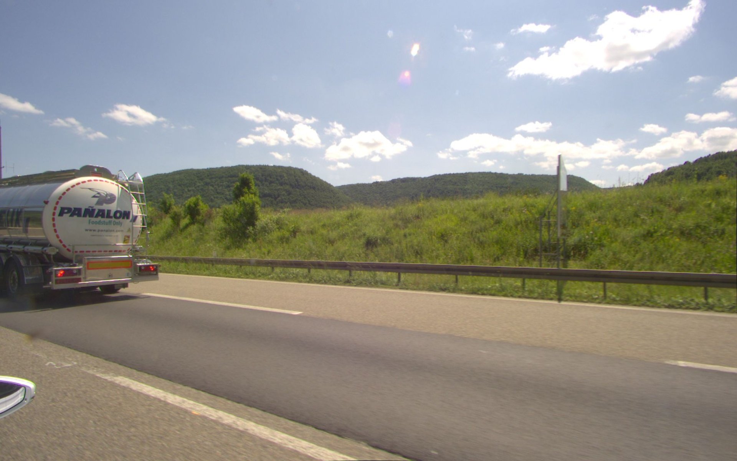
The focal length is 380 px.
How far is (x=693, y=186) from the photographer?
14.3 metres

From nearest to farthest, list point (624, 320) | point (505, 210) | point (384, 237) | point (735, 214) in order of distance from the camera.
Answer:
1. point (624, 320)
2. point (735, 214)
3. point (505, 210)
4. point (384, 237)

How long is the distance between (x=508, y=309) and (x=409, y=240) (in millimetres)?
9380

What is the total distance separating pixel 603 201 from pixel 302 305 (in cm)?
1308

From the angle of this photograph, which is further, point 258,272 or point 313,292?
point 258,272

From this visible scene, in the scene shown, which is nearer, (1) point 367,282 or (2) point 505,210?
(1) point 367,282

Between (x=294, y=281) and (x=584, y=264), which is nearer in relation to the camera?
(x=584, y=264)

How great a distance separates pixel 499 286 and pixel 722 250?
268 inches

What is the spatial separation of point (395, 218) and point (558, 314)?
1252cm

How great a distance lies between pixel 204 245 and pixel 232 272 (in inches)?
349

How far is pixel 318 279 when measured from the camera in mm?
14080

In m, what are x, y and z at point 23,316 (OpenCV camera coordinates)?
(-6.89, 1.51, 7.52)

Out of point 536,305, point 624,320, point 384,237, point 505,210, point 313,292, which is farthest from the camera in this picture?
point 384,237

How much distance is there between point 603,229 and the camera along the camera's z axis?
1352 centimetres

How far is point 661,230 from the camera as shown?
1278cm

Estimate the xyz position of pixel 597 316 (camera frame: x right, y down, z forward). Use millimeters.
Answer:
(4710, 1558, 7755)

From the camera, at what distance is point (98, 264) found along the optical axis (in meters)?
8.90

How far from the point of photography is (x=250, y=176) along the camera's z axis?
128 ft

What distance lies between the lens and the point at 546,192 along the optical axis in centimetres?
1910

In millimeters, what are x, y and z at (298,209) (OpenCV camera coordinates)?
(-4556, -1760, 24310)

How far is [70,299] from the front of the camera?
9491 mm

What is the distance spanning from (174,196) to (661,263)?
54304 millimetres

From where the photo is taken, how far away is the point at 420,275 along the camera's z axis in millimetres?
12830
